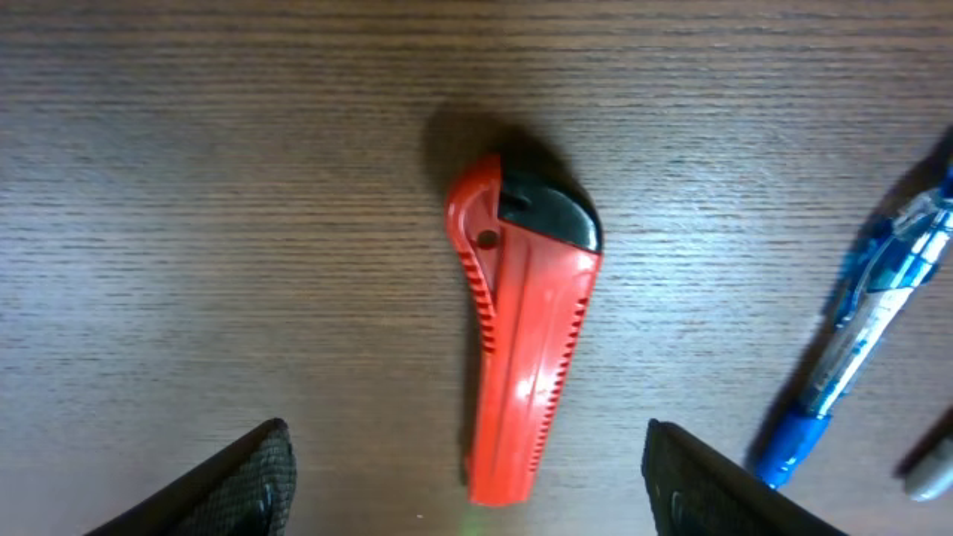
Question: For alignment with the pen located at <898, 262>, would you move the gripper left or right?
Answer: right

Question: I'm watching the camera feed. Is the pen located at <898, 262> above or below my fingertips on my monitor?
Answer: above

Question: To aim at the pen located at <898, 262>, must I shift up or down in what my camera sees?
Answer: up

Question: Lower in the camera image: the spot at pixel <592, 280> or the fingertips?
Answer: the fingertips

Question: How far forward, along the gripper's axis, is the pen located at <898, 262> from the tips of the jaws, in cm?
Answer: approximately 4.4 cm

